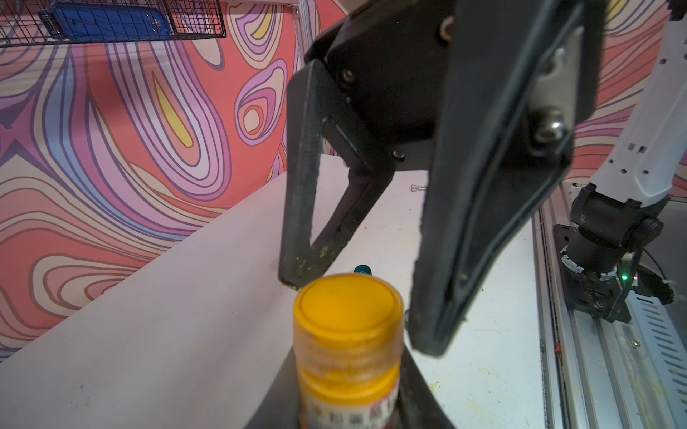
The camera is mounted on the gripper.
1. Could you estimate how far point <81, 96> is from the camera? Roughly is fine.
I'd estimate 405 millimeters.
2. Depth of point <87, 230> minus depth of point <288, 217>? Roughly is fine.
Point <87, 230> is 352 millimeters farther back.
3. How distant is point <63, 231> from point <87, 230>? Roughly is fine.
They're about 29 millimeters apart.
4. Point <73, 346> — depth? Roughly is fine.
Depth: 378 millimeters.
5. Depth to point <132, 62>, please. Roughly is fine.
That's 453 millimeters.
